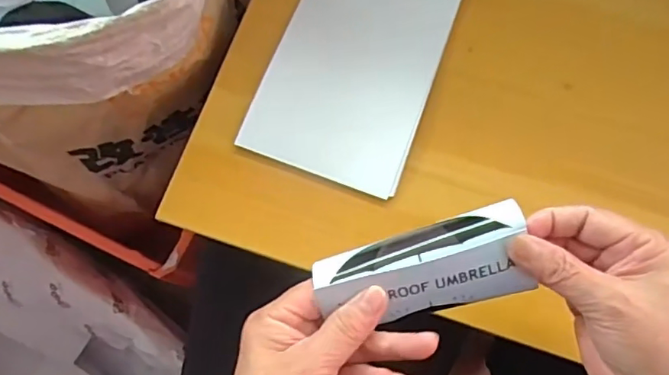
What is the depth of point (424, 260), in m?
0.29
